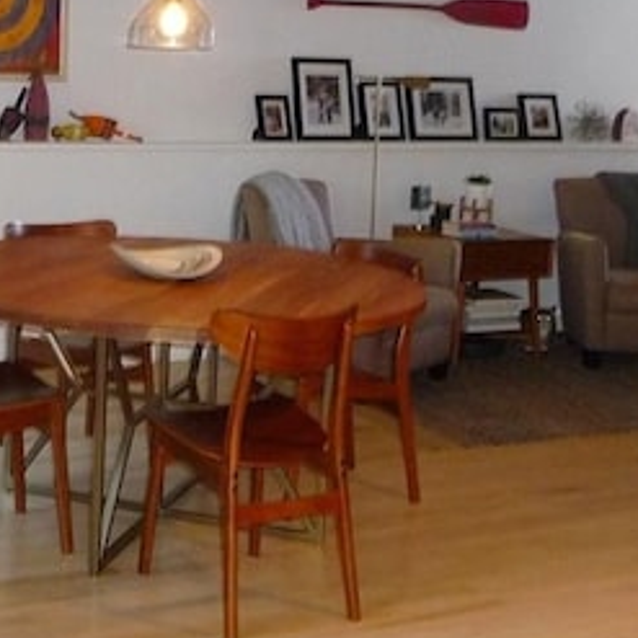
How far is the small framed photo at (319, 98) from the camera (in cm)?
627.0
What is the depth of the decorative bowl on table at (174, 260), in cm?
366.7
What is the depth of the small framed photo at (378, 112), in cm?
642.2
